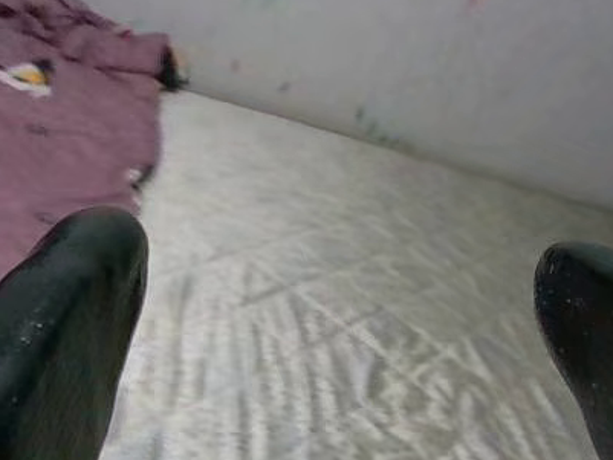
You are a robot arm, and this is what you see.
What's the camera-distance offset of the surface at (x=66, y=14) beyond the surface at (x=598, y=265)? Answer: 111.9 centimeters
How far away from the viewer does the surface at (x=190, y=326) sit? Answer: 69.5 centimeters
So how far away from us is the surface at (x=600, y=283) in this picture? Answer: 8.5 centimeters
